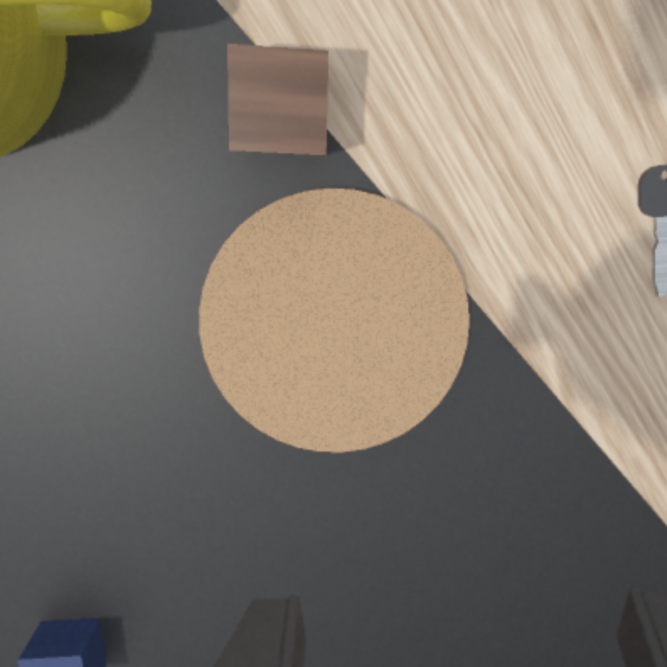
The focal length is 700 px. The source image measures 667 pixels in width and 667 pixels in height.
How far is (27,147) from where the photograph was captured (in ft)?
0.833

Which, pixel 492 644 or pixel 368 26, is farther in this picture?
pixel 492 644

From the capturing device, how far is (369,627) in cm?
30.4

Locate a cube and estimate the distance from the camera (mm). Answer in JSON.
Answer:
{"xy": [277, 100], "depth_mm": 222}

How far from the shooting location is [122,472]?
0.930 ft

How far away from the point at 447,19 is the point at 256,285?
113 mm

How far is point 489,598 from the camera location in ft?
0.990

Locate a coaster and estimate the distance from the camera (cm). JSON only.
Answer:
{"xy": [334, 320], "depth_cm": 26.6}

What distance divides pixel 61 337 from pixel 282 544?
12.1 centimetres

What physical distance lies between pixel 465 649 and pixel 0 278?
9.77 inches

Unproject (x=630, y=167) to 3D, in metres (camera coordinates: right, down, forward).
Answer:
(0.111, -0.062, 0.259)

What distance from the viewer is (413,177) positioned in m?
0.259

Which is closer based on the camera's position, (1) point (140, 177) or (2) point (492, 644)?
(1) point (140, 177)

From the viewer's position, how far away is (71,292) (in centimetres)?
26.6

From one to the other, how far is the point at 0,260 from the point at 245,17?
4.78 inches

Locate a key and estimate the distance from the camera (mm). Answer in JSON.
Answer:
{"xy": [662, 211], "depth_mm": 259}

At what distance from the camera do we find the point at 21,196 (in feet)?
0.845

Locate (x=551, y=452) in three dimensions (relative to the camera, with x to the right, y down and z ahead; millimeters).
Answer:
(92, 50, 285)

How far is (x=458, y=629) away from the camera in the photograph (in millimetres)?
305
